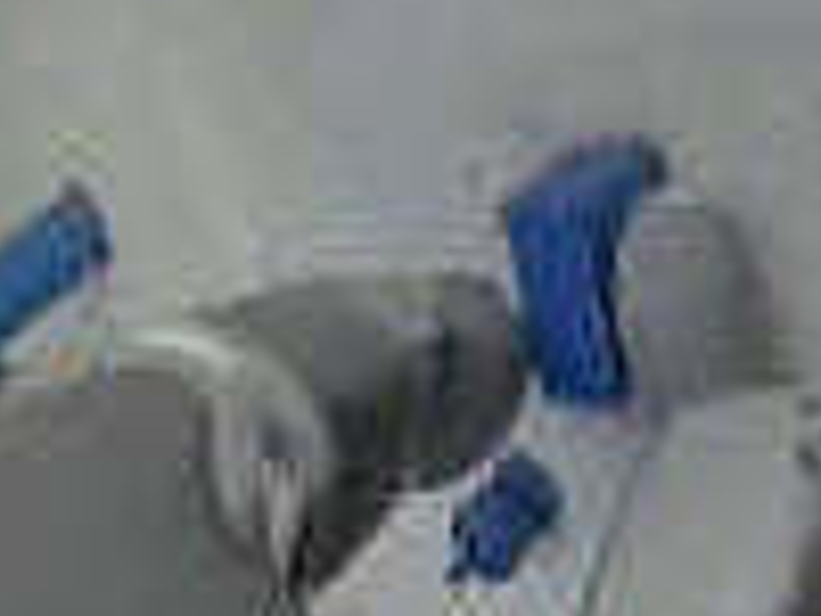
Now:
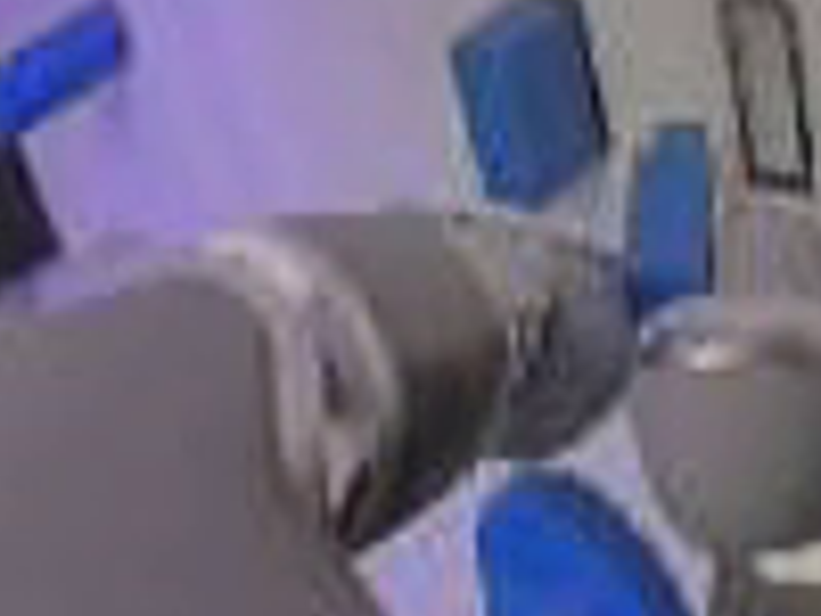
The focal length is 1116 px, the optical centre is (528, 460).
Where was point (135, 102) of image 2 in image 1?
[117, 306]
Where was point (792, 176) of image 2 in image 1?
out of view
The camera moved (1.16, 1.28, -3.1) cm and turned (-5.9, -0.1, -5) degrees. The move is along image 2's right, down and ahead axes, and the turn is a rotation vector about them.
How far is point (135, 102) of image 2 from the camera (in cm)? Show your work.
Same point in image 1: (117, 306)
Lens distortion: too large to triangulate
Depth by eye ≈ 28.3 cm
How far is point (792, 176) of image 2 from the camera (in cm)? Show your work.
Same point in image 1: out of view, so can't triangulate
Depth by eye ≈ 14.6 cm
